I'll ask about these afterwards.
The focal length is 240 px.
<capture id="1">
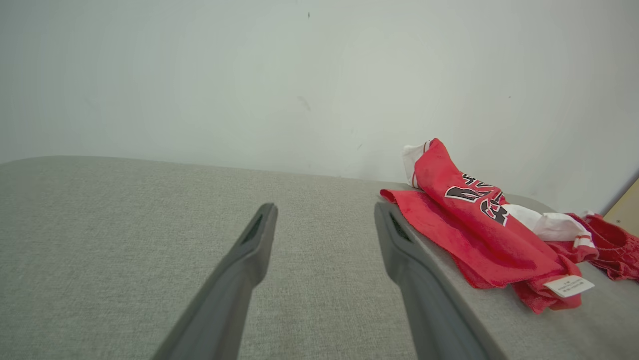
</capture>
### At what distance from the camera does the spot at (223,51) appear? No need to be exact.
46 cm

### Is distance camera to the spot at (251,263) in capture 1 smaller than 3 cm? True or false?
False

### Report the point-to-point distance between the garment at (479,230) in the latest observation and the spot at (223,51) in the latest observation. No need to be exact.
52 cm

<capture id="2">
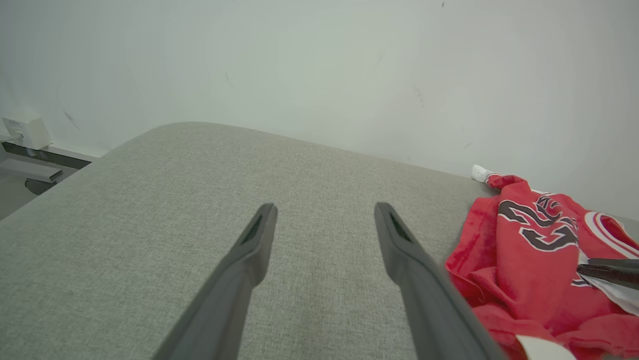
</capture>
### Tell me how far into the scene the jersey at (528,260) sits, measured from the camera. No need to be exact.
19 cm

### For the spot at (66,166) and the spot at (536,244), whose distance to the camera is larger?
The spot at (66,166)

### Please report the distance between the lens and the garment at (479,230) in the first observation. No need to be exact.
29 cm

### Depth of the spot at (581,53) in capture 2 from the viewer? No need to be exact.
46 cm

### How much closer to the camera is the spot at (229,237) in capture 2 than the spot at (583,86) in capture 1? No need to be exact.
47 cm

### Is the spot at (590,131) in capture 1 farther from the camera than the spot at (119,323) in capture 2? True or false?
True

